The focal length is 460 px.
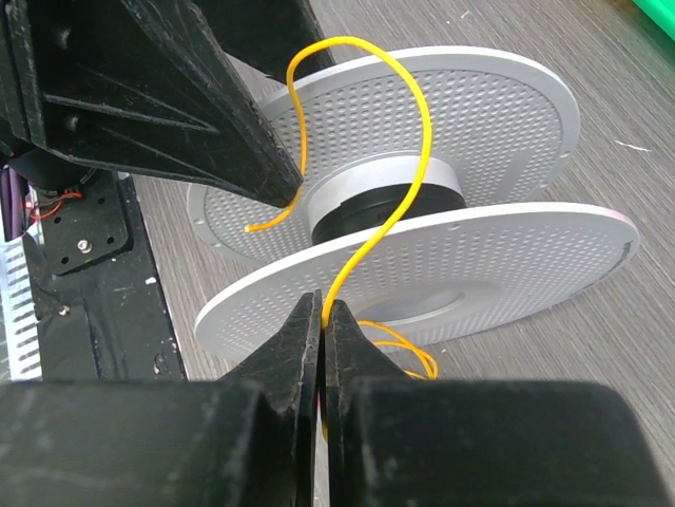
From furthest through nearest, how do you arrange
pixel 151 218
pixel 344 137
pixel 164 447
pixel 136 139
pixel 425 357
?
pixel 151 218
pixel 425 357
pixel 344 137
pixel 136 139
pixel 164 447

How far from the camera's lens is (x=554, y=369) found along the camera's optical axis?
297 mm

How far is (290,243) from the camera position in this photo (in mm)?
259

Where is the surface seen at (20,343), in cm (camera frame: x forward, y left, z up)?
(34.8, 24.6, -7.0)

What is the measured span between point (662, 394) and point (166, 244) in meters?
0.36

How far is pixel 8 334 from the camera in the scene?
353 mm

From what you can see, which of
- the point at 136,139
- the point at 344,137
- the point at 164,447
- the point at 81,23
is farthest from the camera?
the point at 344,137

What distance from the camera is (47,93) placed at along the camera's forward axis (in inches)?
4.85

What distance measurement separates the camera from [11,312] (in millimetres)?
359

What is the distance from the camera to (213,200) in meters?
0.21

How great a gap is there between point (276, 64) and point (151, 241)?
0.23 m

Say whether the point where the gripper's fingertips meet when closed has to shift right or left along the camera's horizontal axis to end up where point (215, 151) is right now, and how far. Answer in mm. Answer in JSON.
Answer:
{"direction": "left", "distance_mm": 35}

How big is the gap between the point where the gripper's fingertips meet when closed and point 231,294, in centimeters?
3.1

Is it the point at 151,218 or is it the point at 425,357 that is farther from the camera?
the point at 151,218

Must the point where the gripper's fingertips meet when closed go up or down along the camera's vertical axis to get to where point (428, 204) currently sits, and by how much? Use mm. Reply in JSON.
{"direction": "up", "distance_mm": 37}

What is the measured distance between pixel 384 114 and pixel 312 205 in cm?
5.7

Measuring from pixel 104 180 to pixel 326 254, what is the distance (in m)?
0.32

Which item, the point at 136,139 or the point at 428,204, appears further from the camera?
the point at 428,204

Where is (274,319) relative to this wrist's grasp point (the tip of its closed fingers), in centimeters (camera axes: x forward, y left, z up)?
(3.3, 2.0, -0.9)

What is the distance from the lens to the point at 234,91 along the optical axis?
0.13 meters

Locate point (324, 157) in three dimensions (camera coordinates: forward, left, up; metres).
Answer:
(0.192, 0.006, 0.040)

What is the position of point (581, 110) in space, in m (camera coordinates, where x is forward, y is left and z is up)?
(0.364, -0.195, 0.114)

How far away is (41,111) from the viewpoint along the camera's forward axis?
0.13 meters

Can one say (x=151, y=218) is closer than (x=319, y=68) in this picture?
No

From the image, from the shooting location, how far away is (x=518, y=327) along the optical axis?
308mm

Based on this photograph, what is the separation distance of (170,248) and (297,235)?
0.530ft

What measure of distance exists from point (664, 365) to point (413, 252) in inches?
9.53
